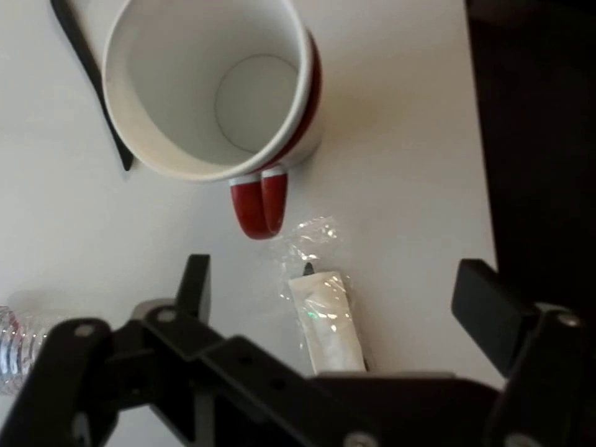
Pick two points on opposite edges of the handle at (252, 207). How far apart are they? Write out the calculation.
Real span ≈ 3.0 cm
Opposite edges: (235, 212), (285, 198)
Apparent span = √((285 - 235)² + (212 - 198)²) = 52 px
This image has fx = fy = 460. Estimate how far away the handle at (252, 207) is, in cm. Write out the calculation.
Distance = focal length · real span / apparent span = 460 · 3.0 / 52 = 26.5 cm
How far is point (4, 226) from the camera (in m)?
0.396
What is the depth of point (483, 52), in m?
1.048
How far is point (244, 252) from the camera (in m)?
0.339
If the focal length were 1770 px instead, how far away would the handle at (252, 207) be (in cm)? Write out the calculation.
Distance = focal length · real span / apparent span = 1770 · 3.0 / 52 = 102.1 cm
